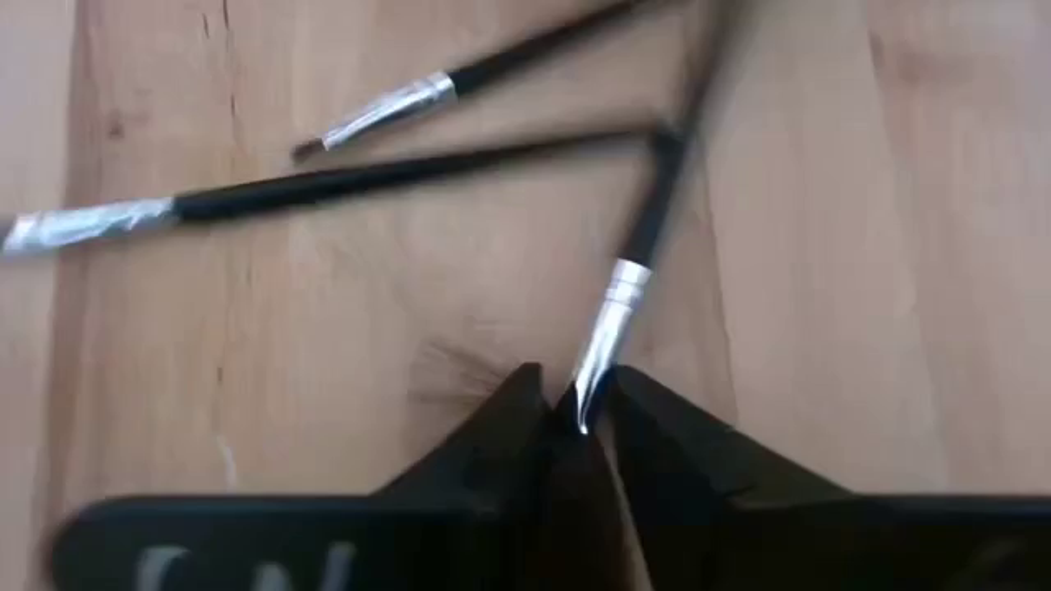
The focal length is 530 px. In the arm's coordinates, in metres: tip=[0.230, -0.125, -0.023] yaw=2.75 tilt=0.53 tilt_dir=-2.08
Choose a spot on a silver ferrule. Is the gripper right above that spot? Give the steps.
Silver ferrule: at (633, 270)
Going straight down, the gripper lands at: (578, 393)
Error right in the image: about 0.009 m
Error up in the image: about 0.024 m
Image right, in the arm's axes = (cos(yaw), sin(yaw)) = (cos(2.75), sin(2.75)) = (-0.924, 0.382)
Image up, in the arm's axes = (-sin(yaw), cos(yaw)) = (-0.382, -0.924)
Move = error right * image right + error up * image up = 0.009 * (-0.924, 0.382) + 0.024 * (-0.382, -0.924) = (-0.017, -0.019) m
Target = tip + move = (0.230, -0.125) + (-0.017, -0.019) = (0.213, -0.144) m
Distance to move = sqrt((-0.017)^2 + (-0.019)^2) = 0.025 m
Lined up (within 0.02 m)? 0.025 >= 0.02, so no
